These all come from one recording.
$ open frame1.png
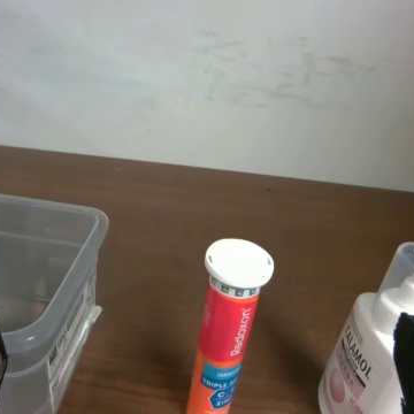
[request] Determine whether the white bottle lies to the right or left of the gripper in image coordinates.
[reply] right
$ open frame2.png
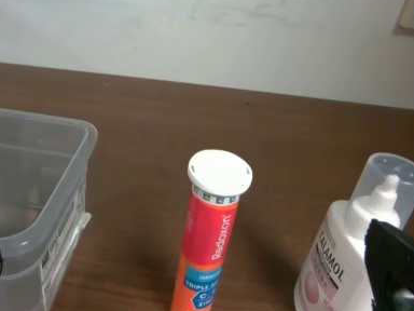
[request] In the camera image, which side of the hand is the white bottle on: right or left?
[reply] right
